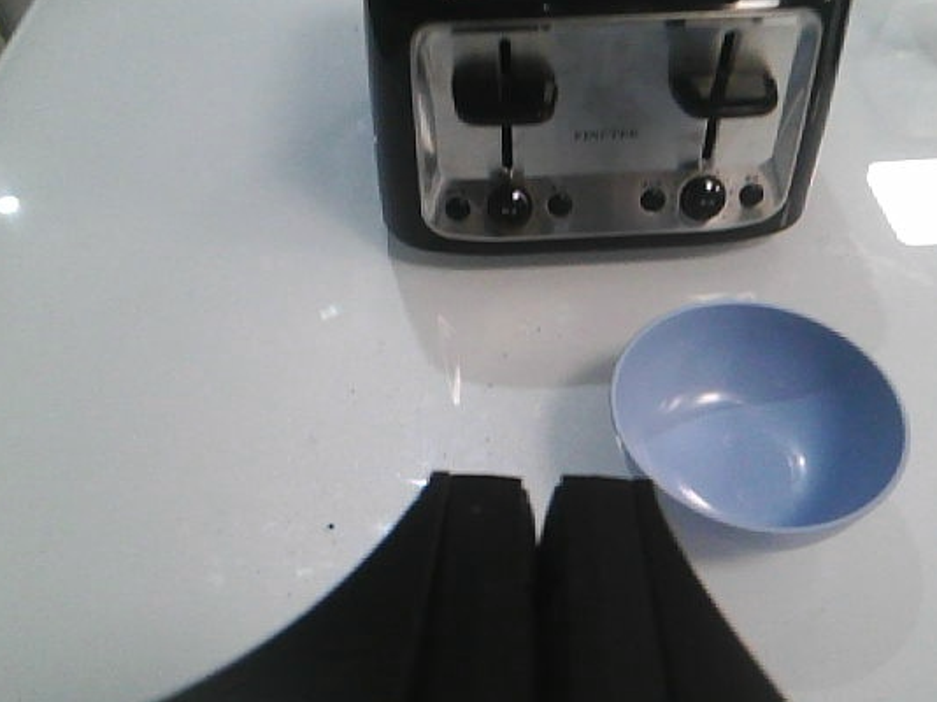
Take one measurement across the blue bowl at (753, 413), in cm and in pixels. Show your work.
True size: about 13.3 cm
Opposite edges: (615, 376), (902, 458)
Size in pixels = sqrt((902 - 615)^2 + (458 - 376)^2) = 298 px
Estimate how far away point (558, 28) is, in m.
0.426
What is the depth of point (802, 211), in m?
0.544
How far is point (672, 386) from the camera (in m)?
0.450
